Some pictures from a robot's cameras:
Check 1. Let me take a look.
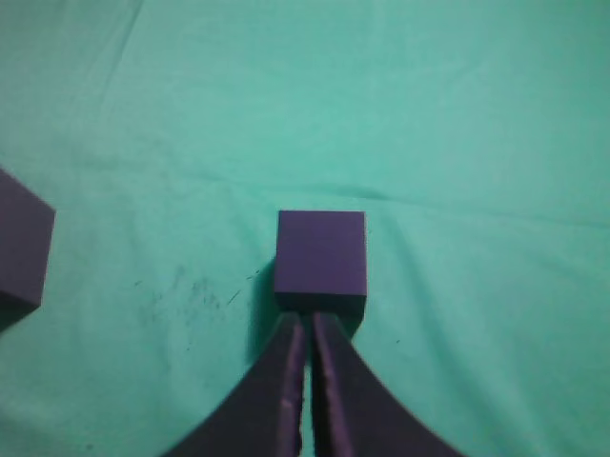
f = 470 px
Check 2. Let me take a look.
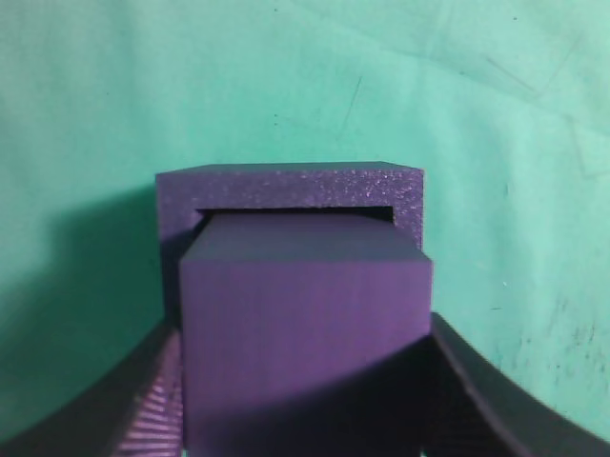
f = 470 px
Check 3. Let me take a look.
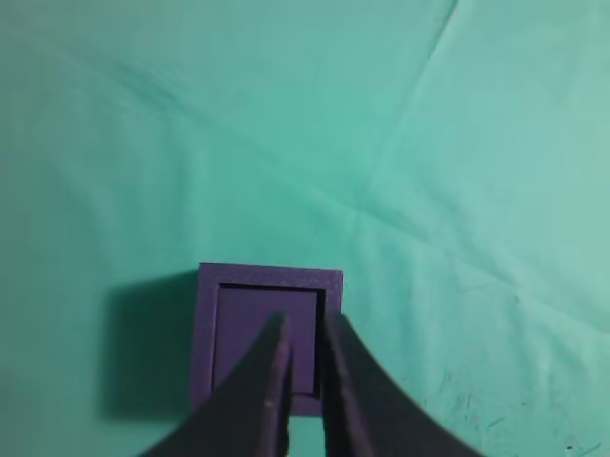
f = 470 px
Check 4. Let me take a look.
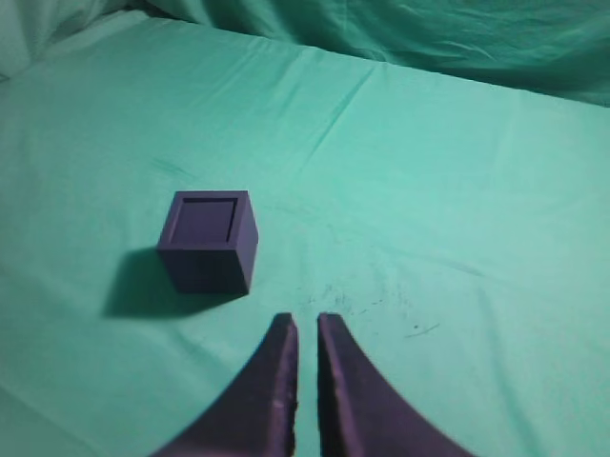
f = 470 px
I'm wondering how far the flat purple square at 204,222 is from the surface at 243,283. 0.075 m
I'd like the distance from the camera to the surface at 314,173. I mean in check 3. 0.347 m
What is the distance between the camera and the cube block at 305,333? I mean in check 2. 0.098 m
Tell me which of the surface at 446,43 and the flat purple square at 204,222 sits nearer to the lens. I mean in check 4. the flat purple square at 204,222
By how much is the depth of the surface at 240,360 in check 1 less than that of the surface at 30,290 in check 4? 0.221 m
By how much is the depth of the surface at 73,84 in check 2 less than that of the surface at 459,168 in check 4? 0.388 m
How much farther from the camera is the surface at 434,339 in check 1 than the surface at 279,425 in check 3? 0.222 m
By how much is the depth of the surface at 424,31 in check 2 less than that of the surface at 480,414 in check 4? 0.189 m
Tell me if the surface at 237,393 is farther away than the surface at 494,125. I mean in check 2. no
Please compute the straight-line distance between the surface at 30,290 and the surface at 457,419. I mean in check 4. 0.463 m
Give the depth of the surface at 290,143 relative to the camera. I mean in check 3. 0.349 m
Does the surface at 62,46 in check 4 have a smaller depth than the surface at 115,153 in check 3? no
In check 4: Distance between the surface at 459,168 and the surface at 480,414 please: 0.310 m
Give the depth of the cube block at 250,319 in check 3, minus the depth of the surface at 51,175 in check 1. -0.123 m
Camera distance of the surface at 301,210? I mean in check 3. 0.344 m
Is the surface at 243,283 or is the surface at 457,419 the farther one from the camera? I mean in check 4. the surface at 243,283
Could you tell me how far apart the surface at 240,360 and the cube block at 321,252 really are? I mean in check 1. 0.093 m
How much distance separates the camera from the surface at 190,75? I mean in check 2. 0.217 m
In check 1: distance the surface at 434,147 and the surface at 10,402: 0.346 m
